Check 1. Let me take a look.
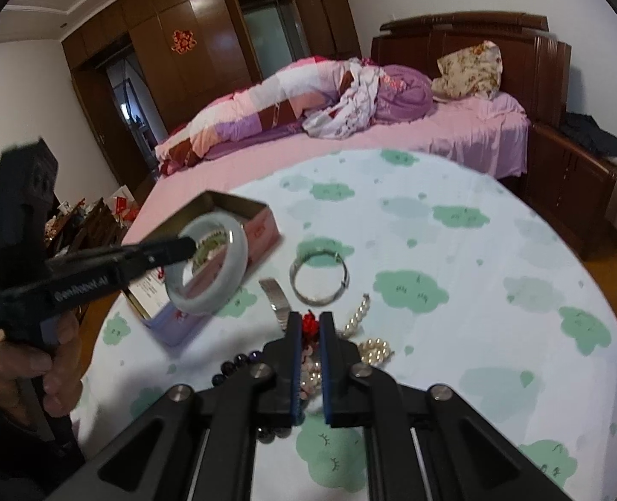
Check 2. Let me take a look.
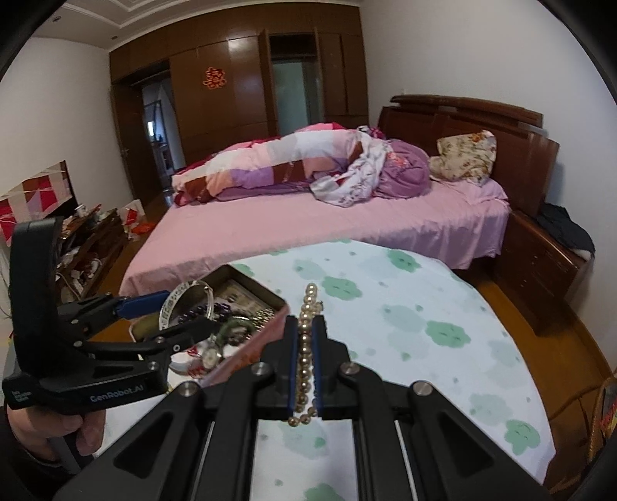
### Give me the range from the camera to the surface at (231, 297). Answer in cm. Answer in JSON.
{"estimate_cm": 37.5}

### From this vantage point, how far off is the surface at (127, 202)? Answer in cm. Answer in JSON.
{"estimate_cm": 249.6}

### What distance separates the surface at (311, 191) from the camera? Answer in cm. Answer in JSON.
{"estimate_cm": 115.2}

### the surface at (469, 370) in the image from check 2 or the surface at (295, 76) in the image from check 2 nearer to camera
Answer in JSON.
{"estimate": "surface at (469, 370) in the image from check 2"}

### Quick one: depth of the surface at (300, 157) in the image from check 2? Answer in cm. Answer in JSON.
{"estimate_cm": 103.5}

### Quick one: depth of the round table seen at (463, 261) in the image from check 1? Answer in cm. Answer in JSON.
{"estimate_cm": 22.3}

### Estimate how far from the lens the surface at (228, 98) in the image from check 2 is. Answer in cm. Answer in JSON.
{"estimate_cm": 238.8}

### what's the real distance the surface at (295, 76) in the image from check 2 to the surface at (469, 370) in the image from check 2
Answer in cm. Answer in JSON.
{"estimate_cm": 415.8}

